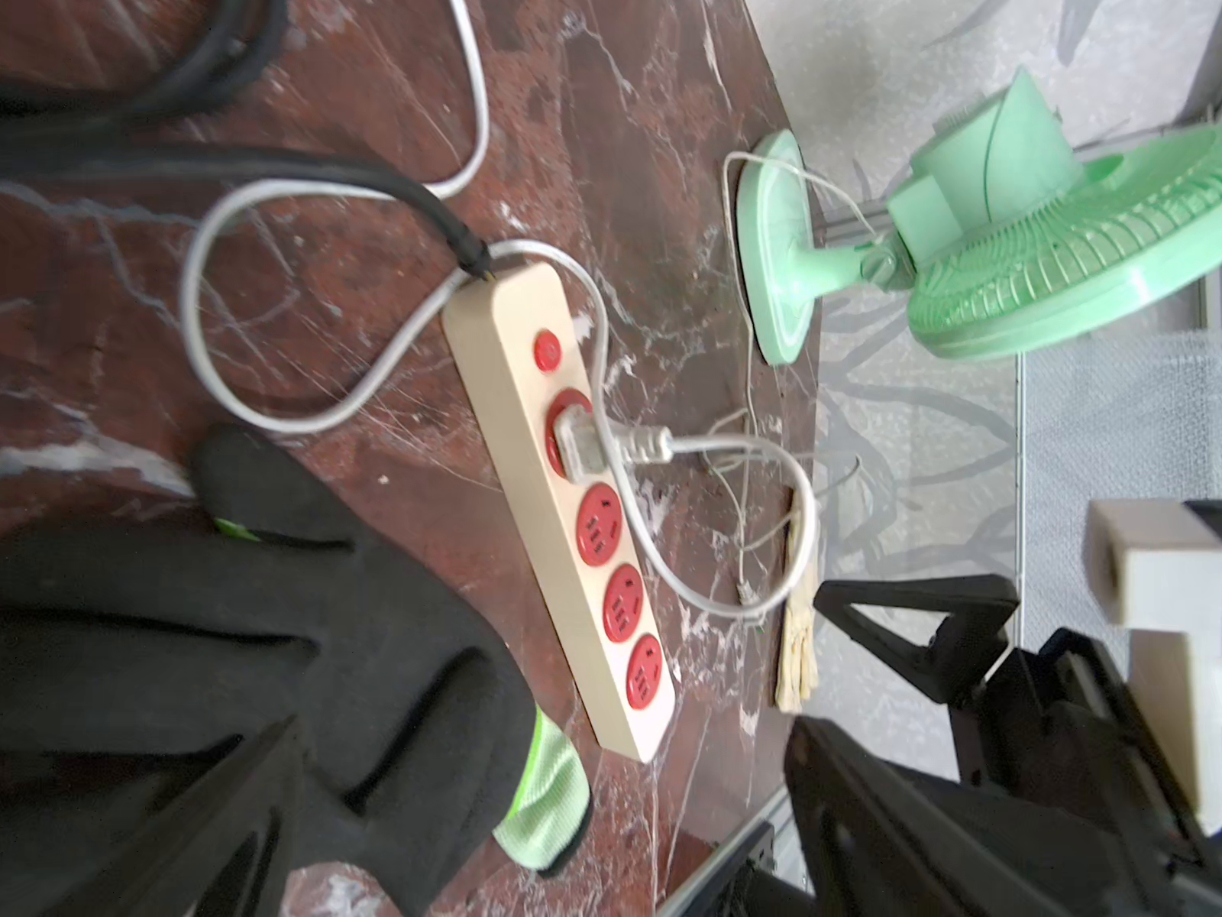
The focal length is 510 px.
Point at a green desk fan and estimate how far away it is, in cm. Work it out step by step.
Pixel: (1036, 243)
Opposite edges: (971, 109), (1052, 343)
Apparent span = √((1052 − 971)² + (343 − 109)²) = 248 px
Real span ≈ 17.6 cm
Distance from the camera = focal length × real span ÷ apparent span = 510 × 17.6 ÷ 248 = 36.2 cm
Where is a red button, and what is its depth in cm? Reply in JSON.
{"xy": [547, 345], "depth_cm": 20.7}
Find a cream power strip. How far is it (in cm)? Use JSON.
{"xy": [506, 319], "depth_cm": 19.1}
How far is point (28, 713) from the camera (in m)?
0.103
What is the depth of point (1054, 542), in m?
0.599
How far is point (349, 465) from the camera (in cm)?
17.4
